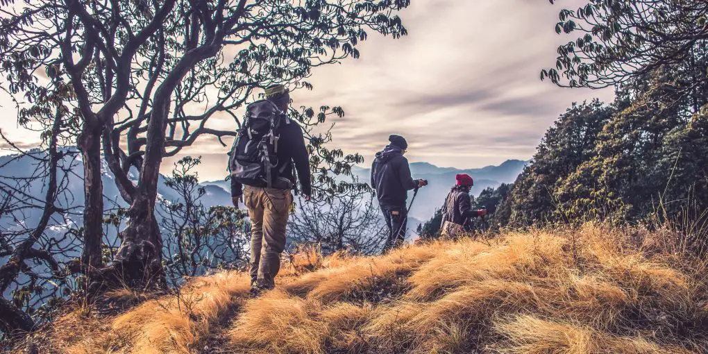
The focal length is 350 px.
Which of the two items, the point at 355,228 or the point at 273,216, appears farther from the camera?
the point at 355,228

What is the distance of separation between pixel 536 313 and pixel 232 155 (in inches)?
136

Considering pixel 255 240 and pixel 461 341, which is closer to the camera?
pixel 461 341

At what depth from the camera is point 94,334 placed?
11.1 feet

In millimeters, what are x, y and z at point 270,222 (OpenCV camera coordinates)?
(-942, 512, 3902)

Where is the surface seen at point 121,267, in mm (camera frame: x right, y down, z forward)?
(-3406, 1325, 5066)

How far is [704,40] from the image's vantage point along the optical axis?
17.6ft

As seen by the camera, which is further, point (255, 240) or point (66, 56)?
point (66, 56)

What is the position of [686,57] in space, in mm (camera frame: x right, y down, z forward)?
(5014, -1793, 5219)

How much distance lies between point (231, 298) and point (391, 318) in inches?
88.3

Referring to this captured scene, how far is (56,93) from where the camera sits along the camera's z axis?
527 cm

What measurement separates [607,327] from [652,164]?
2179 centimetres

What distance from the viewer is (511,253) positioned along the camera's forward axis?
350 cm

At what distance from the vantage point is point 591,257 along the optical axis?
3.28 metres

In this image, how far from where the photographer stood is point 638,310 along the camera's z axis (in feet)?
8.01

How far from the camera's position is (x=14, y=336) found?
3.92 metres

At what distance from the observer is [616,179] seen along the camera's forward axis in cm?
2048

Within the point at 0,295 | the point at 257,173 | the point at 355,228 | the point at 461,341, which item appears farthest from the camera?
the point at 355,228

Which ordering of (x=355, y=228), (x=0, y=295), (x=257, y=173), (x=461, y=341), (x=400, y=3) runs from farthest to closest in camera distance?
(x=355, y=228) > (x=400, y=3) > (x=0, y=295) > (x=257, y=173) > (x=461, y=341)

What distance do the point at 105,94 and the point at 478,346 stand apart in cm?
798

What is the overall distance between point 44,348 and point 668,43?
27.8ft

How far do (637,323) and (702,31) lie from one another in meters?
4.14

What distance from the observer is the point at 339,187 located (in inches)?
347
